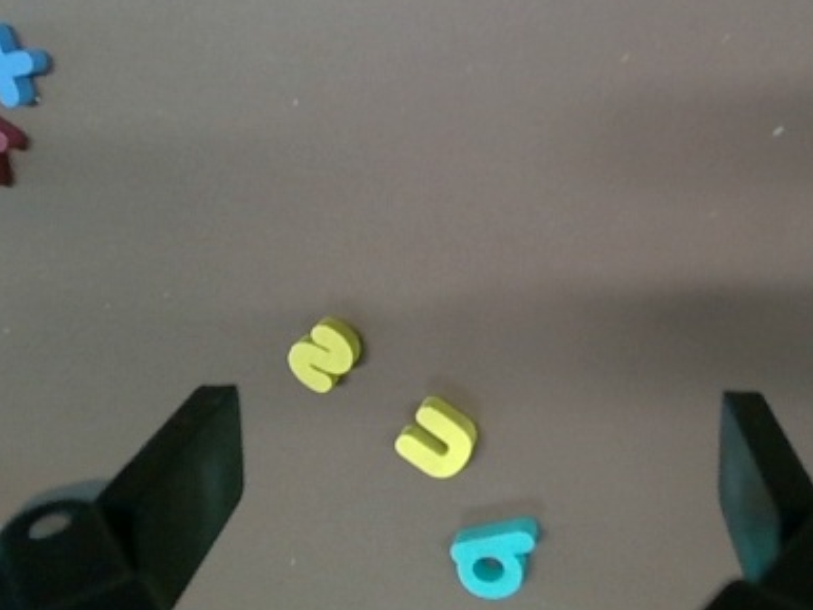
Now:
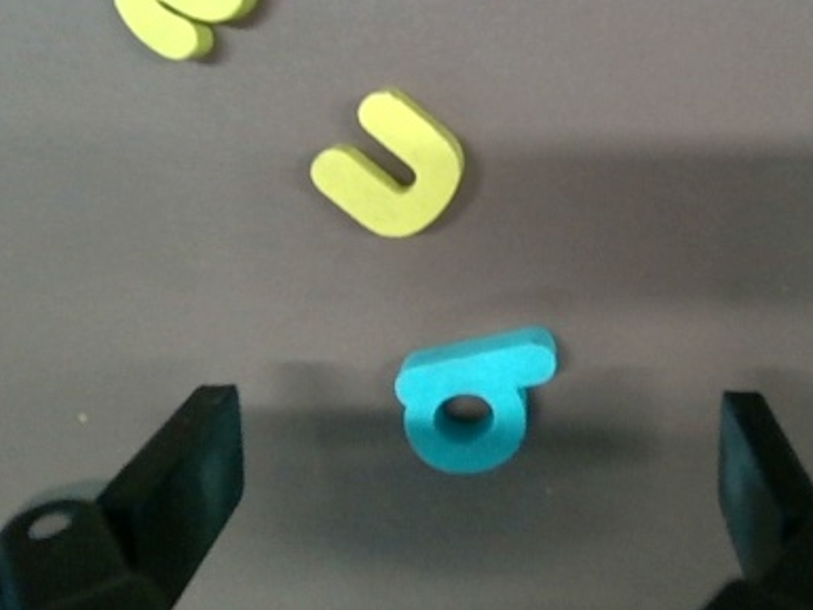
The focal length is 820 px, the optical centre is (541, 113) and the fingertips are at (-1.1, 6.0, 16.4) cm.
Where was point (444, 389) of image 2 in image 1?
[476, 554]
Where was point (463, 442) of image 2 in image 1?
[489, 581]
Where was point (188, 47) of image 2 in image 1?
[327, 386]
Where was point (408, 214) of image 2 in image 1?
[448, 465]
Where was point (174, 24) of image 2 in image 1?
[319, 376]
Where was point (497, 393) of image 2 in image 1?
[504, 557]
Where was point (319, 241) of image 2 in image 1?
[400, 482]
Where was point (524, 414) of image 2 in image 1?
[521, 568]
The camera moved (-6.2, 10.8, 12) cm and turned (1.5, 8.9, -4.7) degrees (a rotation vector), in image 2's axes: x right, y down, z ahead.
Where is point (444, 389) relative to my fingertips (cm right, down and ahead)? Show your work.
Match in image 1: (476, 554)
Lens distortion: small
With the camera's turn undone = (476, 554) rotated by (-1.5, -8.9, 4.7) degrees = (304, 583)
Disparity in y = 583 - 389 = 194 px
Pixels from centre = 583 - 113 = 470 px
Depth = (focal length × move down - pixels from centre × move ahead) / disparity = (820 × 10.8 - 470 × 12) / 194 = (8856 - 5640) / 194 = 3216 / 194 = 16.6 cm
Right of the camera = (x - centre x) × depth / focal length = (444 - 541) × 16.6 / 820 = -2.0 cm
Down from the camera = (y - centre y) × depth / focal length = (389 - 113) × 16.6 / 820 = 5.6 cm
From the fingertips = (right, down, depth) - fingertips = (-2.0, 5.6, 16.6) - (-1.1, 6.0, 16.4) = (-0.9, -0.4, 0.2) cm
Is that point where the fingertips would close? yes
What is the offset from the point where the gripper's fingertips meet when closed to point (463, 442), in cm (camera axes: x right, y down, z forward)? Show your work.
Match in image 1: (489, 581)
Lens distortion: small
With the camera's turn undone = (489, 581) rotated by (-1.5, -8.9, 4.7) degrees = (316, 611)
Disparity in y = 611 - 442 = 169 px
Pixels from centre = 611 - 113 = 498 px
Depth = (focal length × move down - pixels from centre × move ahead) / disparity = (820 × 10.8 - 498 × 12) / 169 = (8856 - 5976) / 169 = 2880 / 169 = 17.0 cm
Right of the camera = (x - centre x) × depth / focal length = (463 - 541) × 17.0 / 820 = -1.6 cm
Down from the camera = (y - centre y) × depth / focal length = (442 - 113) × 17.0 / 820 = 6.8 cm
From the fingertips = (right, down, depth) - fingertips = (-1.6, 6.8, 17.0) - (-1.1, 6.0, 16.4) = (-0.5, 0.8, 0.6) cm
Is that point where the fingertips would close? maybe
